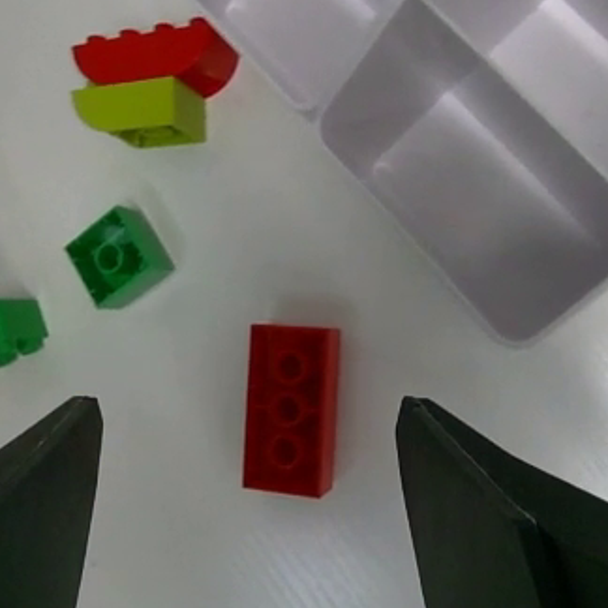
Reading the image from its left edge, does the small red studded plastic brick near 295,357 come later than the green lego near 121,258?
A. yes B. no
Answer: A
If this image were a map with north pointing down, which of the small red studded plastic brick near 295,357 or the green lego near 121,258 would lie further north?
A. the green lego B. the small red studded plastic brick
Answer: B
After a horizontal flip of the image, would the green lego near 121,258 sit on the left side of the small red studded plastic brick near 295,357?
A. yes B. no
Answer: B
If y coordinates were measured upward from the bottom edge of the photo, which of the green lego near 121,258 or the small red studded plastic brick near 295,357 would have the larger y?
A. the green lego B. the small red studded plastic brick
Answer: A
